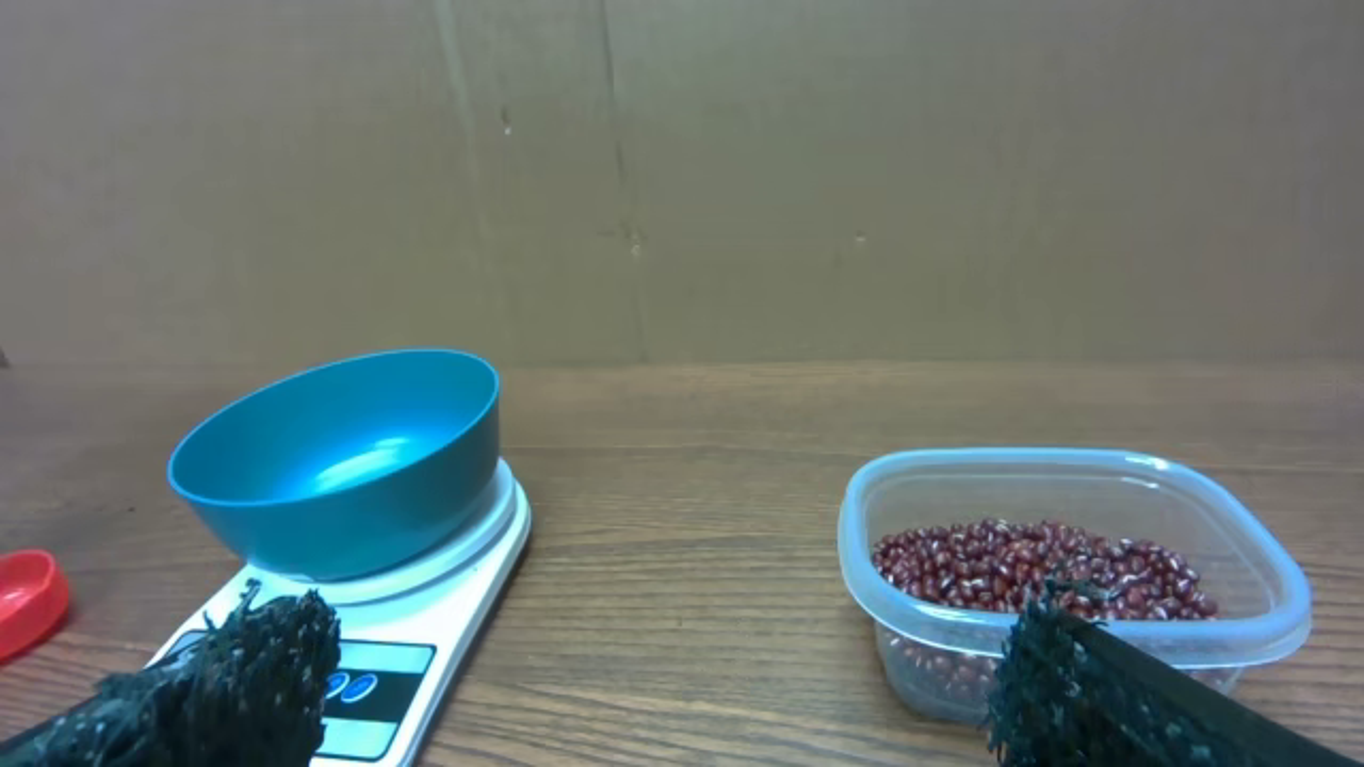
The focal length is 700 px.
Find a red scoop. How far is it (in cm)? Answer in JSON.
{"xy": [35, 593], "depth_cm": 37.6}
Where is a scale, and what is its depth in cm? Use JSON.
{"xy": [414, 608], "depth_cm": 34.4}
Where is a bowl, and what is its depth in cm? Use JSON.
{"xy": [333, 514], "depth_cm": 30.8}
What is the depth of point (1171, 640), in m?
0.223
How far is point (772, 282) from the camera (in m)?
0.594
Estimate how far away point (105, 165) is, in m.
0.684
